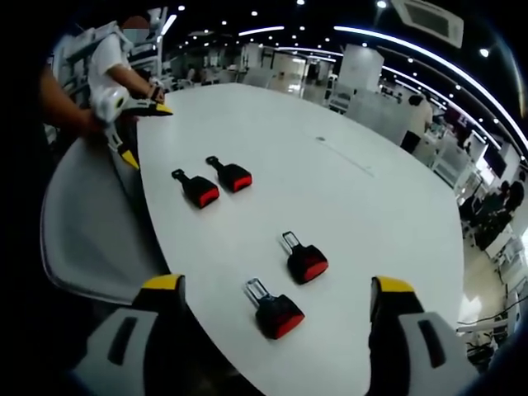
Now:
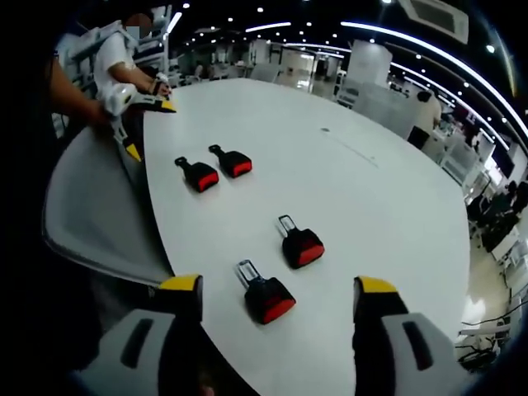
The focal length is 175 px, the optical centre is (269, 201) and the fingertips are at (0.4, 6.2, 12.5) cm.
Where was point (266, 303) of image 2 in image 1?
[277, 320]
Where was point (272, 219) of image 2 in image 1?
[275, 236]
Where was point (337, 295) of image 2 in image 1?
[344, 307]
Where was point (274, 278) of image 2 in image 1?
[283, 295]
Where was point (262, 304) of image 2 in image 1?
[273, 321]
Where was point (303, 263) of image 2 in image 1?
[308, 278]
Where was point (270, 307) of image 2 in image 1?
[281, 323]
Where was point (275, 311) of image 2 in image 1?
[285, 326]
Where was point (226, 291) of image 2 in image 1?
[237, 310]
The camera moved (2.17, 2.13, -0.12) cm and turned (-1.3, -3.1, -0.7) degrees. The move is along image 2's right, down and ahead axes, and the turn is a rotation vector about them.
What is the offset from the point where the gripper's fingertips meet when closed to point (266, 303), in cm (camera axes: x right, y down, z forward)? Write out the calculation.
In image 1: (277, 320)
Lens distortion: too large to triangulate
Depth by eye ≈ 17.2 cm
Right of the camera ≈ -0.4 cm
Down from the camera ≈ 11.4 cm
From the fingertips = (right, down, depth) − fingertips = (-0.4, 11.4, 17.2) − (0.4, 6.2, 12.5) = (-0.8, 5.2, 4.7) cm
Would the fingertips close on that exact spot? no
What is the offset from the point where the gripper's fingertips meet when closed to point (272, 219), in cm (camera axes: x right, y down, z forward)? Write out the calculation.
In image 1: (275, 236)
Lens distortion: small
With the camera's turn undone = (275, 236) rotated by (1.3, 3.1, 0.7) degrees = (284, 232)
Shift in y = 232 − 219 = 13 px
Pixels from centre = 232 − 201 = 31 px
Depth = (focal length × move down − pixels from centre × move ahead) ÷ shift = (175 × 2.13 − 31 × (-0.12)) ÷ 13 = (372.75 − (-3.72)) ÷ 13 = 376.47 ÷ 13 = 29.0 cm
Right of the camera = (x − centre x) × depth ÷ focal length = (272 − 269) × 29.0 ÷ 175 = 0.5 cm
Down from the camera = (y − centre y) × depth ÷ focal length = (219 − 201) × 29.0 ÷ 175 = 3.0 cm
From the fingertips = (right, down, depth) − fingertips = (0.5, 3.0, 29.0) − (0.4, 6.2, 12.5) = (0.1, -3.2, 16.5) cm
Would the fingertips close on that exact spot? no
